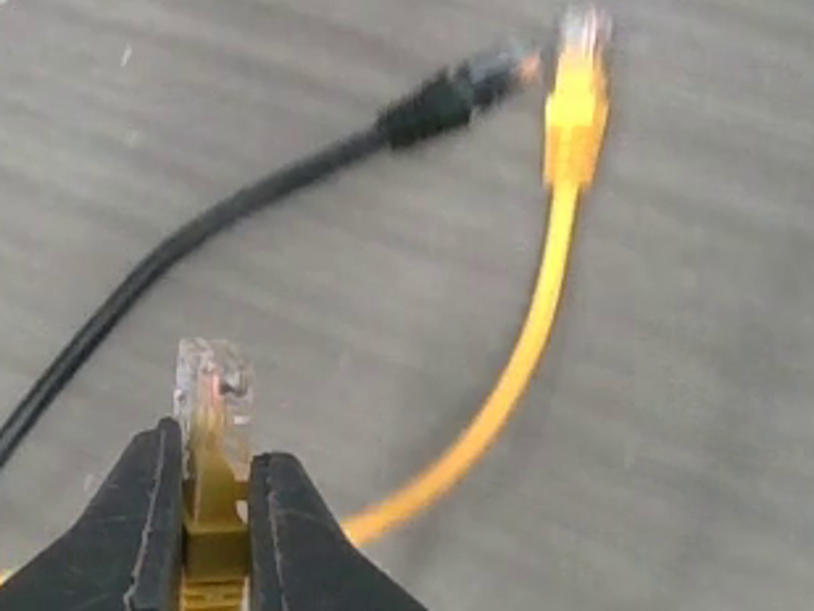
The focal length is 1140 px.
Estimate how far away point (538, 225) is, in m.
0.289
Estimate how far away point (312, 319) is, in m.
0.302
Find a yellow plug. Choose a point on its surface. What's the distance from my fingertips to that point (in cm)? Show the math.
Where the fingertips would meet: at (217, 470), depth ≈ 14.9 cm
Yellow plug: at (586, 27), depth ≈ 28.4 cm
Ahead = object depth − fingertip depth = 28.4 − 14.9 = 13.5 cm
Right of the fingertips ≈ 8.9 cm
Down from the fingertips ≈ -9.5 cm
Distance = √(ahead² + right² + down²) = √(13.5² + 8.9² + (-9.5)²) = 18.8 cm
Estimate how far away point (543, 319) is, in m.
0.281
